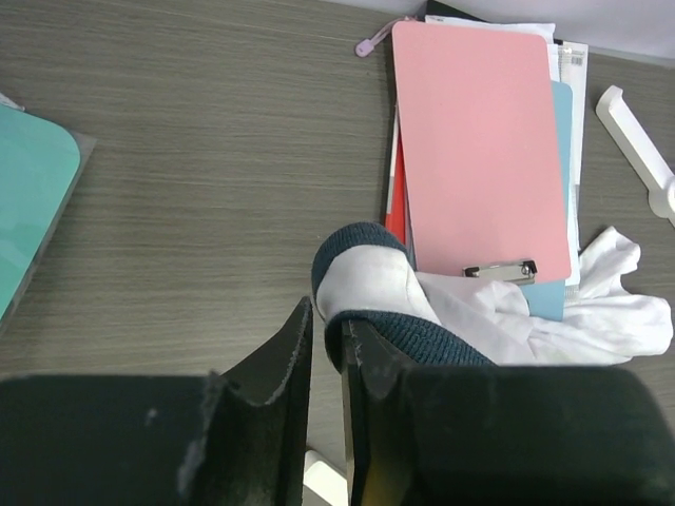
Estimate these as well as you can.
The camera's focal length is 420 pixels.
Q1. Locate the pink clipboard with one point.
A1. (x=479, y=149)

